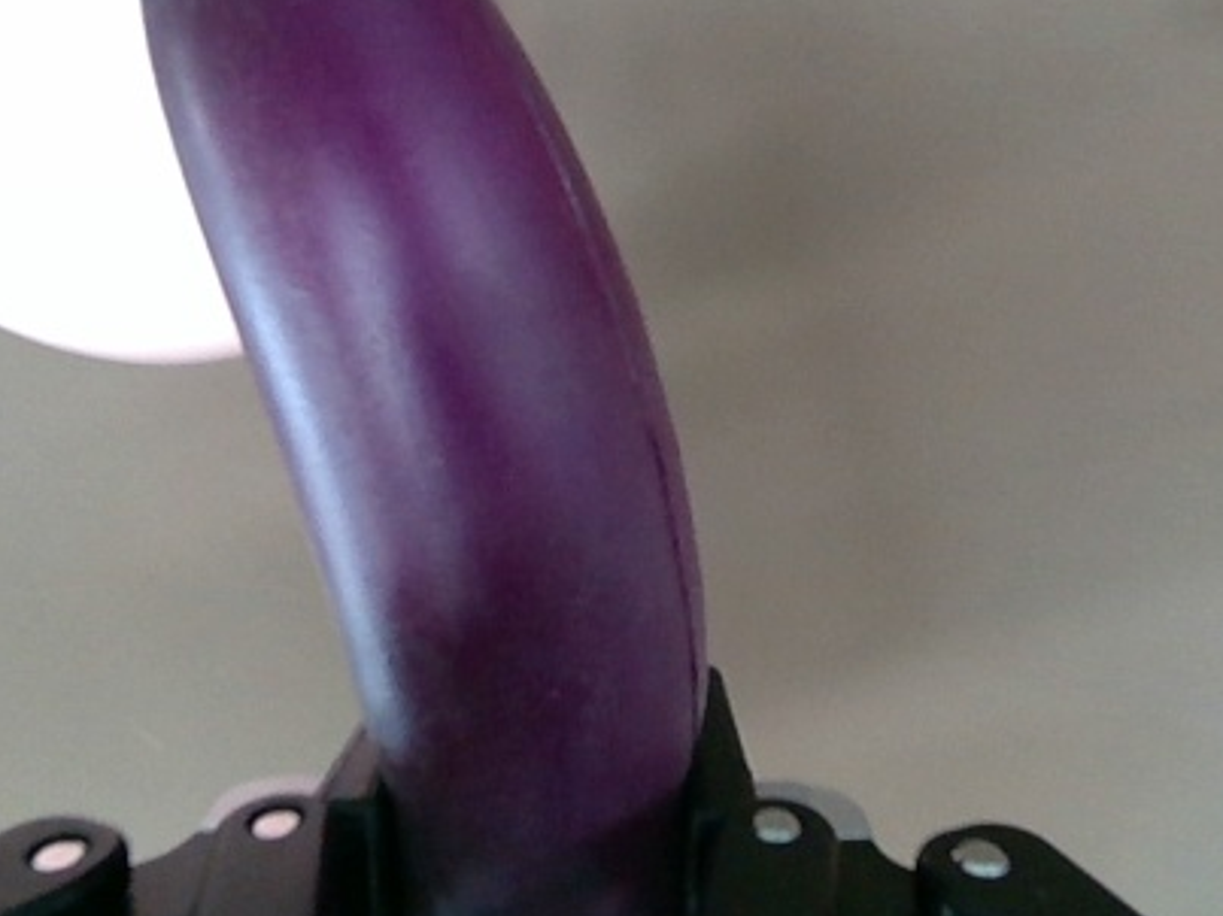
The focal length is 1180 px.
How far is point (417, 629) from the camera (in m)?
0.111
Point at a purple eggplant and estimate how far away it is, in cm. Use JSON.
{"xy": [426, 286], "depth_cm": 10.1}
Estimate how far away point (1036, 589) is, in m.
0.405
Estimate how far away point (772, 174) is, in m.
0.351
